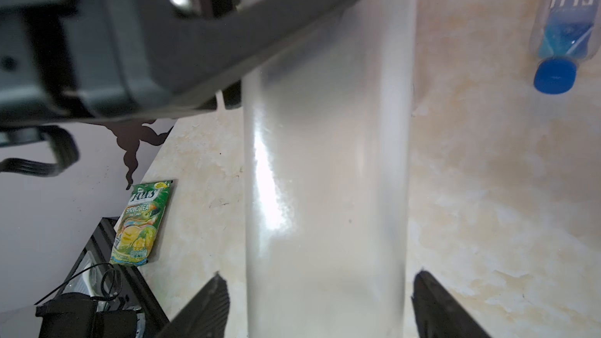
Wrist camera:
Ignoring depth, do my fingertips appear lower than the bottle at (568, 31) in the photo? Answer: Yes.
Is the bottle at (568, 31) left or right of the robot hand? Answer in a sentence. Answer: To line up with the bottle at (568, 31), the gripper must shift right.
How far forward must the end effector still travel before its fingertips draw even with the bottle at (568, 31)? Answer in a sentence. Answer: In the pointing direction, the distance still to close between the jaws and the bottle at (568, 31) is 20.2 centimeters.
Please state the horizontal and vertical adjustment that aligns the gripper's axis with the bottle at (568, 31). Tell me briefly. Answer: You'd move 24.3 centimeters to the right and 6.1 centimeters up.
